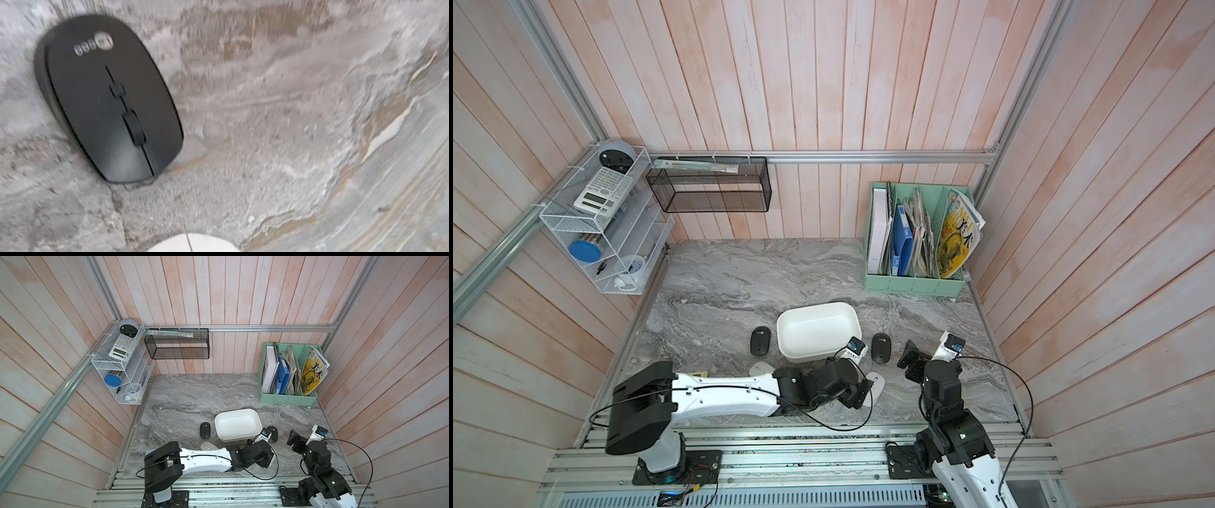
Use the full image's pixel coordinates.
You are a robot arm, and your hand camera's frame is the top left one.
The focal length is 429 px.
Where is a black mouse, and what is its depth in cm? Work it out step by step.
Location: (111, 99)
Edges: (62, 20), (157, 175)
Span in the image = √((157 − 62)² + (175 − 20)²) = 182 px
True span ≈ 8.9 cm
Distance = focal length × true span / span in the image = 429 × 8.9 / 182 = 21.0 cm
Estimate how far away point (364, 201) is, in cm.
25.2
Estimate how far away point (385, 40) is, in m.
0.30
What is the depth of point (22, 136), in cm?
22.4
